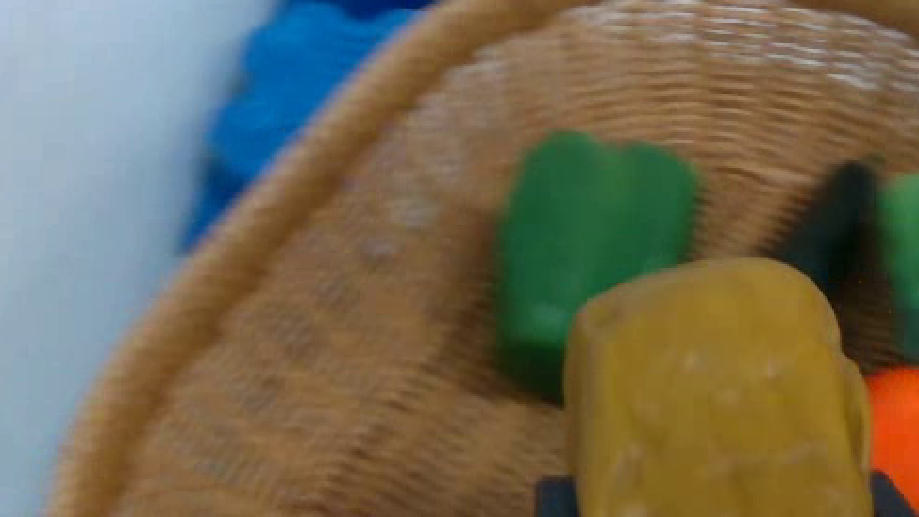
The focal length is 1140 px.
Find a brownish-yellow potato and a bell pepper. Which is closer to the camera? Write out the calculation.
Brownish-yellow potato: at (718, 395), depth ~ 17.1 cm
Bell pepper: at (599, 216), depth ~ 36.6 cm
Comparison: 17.1 < 36.6
Answer: brownish-yellow potato
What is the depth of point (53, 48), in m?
0.506
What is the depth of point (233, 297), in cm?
37.3
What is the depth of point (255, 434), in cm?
38.3
